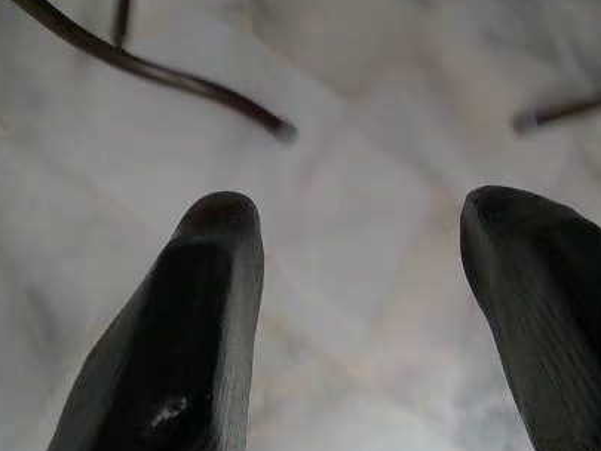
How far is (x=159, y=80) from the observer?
0.658 meters

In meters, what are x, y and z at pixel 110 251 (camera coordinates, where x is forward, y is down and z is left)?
(0.701, 0.029, 0.220)

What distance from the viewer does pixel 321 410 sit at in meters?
0.664

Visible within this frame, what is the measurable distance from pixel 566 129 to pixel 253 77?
428mm

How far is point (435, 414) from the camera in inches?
26.55

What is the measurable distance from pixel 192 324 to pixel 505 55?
0.850 meters

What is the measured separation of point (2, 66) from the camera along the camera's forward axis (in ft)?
2.539

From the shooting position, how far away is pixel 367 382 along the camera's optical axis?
677 millimetres

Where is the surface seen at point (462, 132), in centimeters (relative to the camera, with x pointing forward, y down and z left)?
(79.3, -12.4, -21.5)

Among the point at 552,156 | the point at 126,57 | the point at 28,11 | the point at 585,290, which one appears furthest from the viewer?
the point at 552,156

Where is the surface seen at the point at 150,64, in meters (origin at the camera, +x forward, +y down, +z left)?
(0.653, -0.178, 0.166)

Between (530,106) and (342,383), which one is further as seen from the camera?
(530,106)

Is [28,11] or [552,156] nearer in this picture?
[28,11]

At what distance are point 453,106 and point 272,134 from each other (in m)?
0.249

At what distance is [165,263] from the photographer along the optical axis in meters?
0.073

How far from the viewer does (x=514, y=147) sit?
2.607 feet

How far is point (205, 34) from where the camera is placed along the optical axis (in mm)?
790

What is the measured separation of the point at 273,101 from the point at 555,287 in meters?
0.732

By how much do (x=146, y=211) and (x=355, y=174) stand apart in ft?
0.857

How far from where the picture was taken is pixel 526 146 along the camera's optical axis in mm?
796

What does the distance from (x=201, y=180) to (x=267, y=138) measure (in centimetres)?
10.1

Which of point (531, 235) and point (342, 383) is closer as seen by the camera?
point (531, 235)

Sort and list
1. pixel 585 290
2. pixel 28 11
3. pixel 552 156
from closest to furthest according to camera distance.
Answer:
pixel 585 290
pixel 28 11
pixel 552 156
